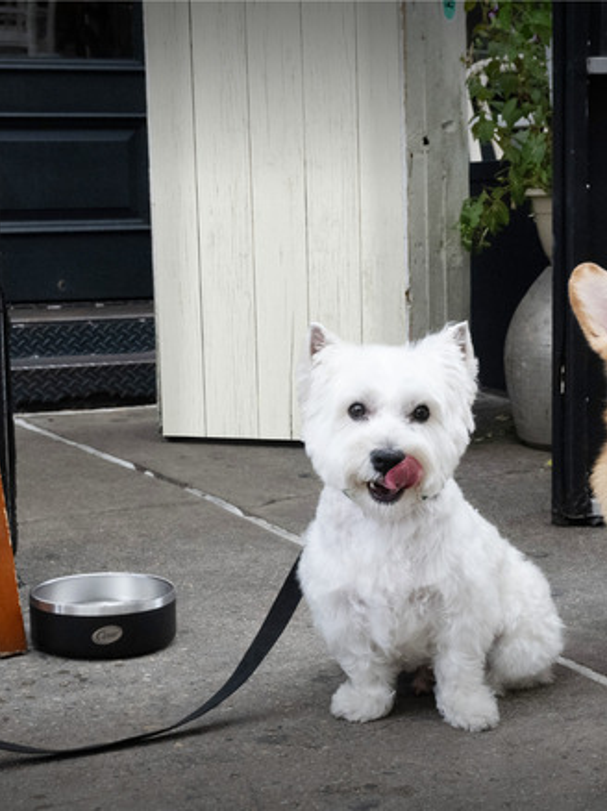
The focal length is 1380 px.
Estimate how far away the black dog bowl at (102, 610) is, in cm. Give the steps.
Opposite edges: (28, 616), (177, 616)
Real span ≈ 35.2 cm
Span in pixels = 177 - 28 = 149 px
Depth = focal length * real span / span in pixels = 1380 * 35.2 / 149 = 326.0 cm
